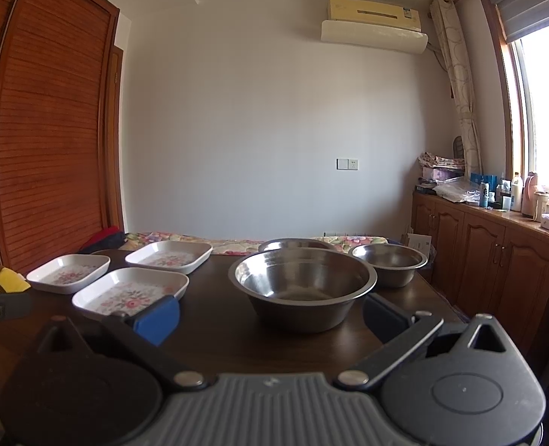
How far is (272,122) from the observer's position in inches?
82.52

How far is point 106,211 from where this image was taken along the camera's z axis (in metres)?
1.241

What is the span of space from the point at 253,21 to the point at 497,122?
6.767 feet

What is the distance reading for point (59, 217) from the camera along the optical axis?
895mm

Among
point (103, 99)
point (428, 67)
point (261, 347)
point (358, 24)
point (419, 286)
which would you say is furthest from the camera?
point (428, 67)

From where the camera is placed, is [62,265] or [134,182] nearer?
[62,265]

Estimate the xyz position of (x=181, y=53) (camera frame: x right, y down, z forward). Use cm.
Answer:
(-79.9, -147.7, 199.3)

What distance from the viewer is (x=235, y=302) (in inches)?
14.20

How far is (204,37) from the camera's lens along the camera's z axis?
6.428ft

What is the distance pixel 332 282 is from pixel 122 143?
2422 millimetres

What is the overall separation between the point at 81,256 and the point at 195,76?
2.062 metres

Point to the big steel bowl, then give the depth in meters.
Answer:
(301, 286), 0.383 meters

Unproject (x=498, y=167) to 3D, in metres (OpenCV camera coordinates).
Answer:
(1.541, -0.400, 1.434)

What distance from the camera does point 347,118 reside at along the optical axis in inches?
81.26

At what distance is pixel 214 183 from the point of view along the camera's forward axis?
2.207 meters

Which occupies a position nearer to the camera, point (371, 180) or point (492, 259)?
point (492, 259)

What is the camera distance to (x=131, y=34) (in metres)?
1.949

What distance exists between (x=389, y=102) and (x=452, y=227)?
1145 mm
